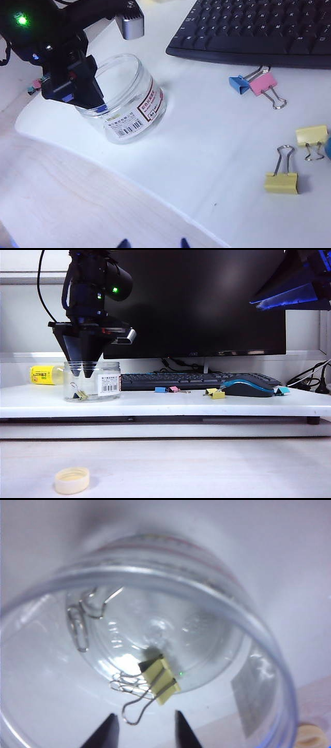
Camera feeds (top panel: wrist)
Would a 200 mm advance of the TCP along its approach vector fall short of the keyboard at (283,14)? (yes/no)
yes
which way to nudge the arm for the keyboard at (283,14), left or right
right
